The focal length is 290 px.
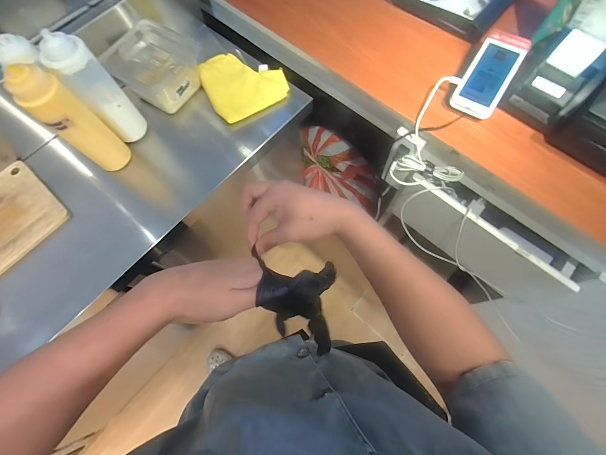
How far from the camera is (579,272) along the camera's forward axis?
0.585m

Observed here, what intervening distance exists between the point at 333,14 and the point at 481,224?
586 mm

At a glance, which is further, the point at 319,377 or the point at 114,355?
the point at 319,377

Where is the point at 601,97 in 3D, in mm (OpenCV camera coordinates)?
(475, -207, 465)

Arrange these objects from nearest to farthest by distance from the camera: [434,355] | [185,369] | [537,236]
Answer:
1. [434,355]
2. [537,236]
3. [185,369]

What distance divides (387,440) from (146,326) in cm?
23.0

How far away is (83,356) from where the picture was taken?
0.256 m

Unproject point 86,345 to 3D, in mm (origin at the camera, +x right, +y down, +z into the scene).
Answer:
(-192, 105, 259)

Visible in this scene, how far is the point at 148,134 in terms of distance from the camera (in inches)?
26.49

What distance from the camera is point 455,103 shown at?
0.561 metres

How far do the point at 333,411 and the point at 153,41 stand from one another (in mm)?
796

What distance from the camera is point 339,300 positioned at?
1.349 metres

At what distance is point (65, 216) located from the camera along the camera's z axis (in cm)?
59.2

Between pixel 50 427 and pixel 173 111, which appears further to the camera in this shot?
pixel 173 111

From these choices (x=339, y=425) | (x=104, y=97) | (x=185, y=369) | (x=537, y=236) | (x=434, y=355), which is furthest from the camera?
(x=185, y=369)

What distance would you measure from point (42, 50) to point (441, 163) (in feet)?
2.421

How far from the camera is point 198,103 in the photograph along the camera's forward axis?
68.6cm

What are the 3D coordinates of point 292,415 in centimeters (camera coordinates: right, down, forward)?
(-0.9, 17.4, 27.1)

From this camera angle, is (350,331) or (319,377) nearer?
(319,377)

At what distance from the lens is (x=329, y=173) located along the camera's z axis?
1.087 meters

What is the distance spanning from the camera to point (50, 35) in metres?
0.454

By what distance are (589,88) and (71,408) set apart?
832 millimetres

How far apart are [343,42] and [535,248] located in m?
0.628
